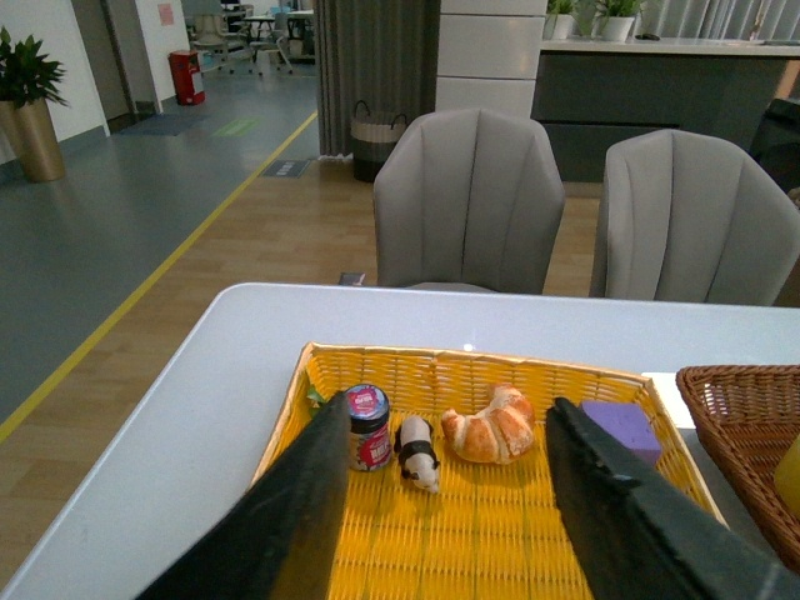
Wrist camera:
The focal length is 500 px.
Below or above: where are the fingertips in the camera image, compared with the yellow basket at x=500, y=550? above
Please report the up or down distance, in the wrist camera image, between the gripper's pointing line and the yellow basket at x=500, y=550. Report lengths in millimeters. 324 down
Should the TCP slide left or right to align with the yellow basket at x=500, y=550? right
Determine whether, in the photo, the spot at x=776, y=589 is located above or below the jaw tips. below
